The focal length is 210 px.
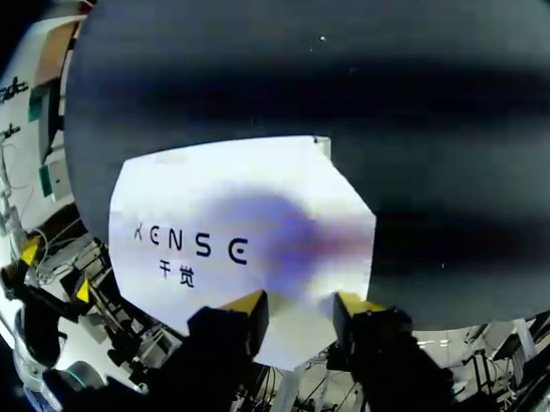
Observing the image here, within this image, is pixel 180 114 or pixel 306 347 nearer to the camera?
pixel 306 347

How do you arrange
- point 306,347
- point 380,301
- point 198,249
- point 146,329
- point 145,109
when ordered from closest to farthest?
point 306,347
point 198,249
point 380,301
point 145,109
point 146,329

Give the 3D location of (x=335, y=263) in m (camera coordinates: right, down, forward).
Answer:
(0.033, 0.031, 0.109)

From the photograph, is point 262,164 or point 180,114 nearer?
point 262,164

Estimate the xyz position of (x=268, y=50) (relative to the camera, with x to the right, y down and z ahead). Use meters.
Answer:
(-0.008, -0.118, 0.128)

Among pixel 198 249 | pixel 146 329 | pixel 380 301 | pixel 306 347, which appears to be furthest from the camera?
pixel 146 329

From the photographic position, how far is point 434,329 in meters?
0.159

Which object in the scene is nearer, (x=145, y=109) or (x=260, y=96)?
(x=260, y=96)

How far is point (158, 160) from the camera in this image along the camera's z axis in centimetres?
15.5

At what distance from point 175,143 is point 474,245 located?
0.296 meters

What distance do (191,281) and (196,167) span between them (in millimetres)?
80

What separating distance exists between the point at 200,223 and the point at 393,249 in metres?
0.147

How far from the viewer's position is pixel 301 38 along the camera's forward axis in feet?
0.382

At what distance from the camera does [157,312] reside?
0.507ft

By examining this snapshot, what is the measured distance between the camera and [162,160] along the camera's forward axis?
0.153 meters

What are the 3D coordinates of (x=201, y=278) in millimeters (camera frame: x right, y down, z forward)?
(-52, 49, 134)

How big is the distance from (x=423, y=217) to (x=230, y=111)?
17.3 centimetres

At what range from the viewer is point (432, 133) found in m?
0.108

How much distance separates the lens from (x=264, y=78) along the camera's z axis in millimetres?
138

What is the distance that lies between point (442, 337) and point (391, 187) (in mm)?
1739

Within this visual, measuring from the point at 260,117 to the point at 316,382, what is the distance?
86.08 inches

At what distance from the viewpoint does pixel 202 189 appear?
0.442ft

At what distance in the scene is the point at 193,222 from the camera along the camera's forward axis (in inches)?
5.39
